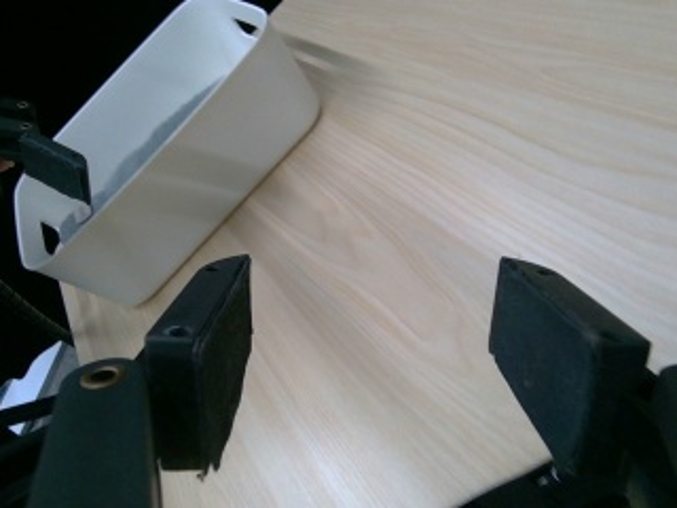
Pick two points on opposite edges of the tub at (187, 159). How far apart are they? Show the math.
Actual span ≈ 25.1 cm
Opposite edges: (48, 274), (276, 32)
Apparent span = √((276 - 48)² + (274 - 32)²) = 332 px
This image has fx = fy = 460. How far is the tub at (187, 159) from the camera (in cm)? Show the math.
Distance = focal length × actual span / apparent span = 460 × 25.1 / 332 = 34.8 cm
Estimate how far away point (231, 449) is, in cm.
29.0
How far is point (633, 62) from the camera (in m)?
0.28
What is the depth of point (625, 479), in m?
0.07
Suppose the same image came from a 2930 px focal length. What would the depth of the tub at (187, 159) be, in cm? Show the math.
Distance = focal length × actual span / apparent span = 2930 × 25.1 / 332 = 221.5 cm
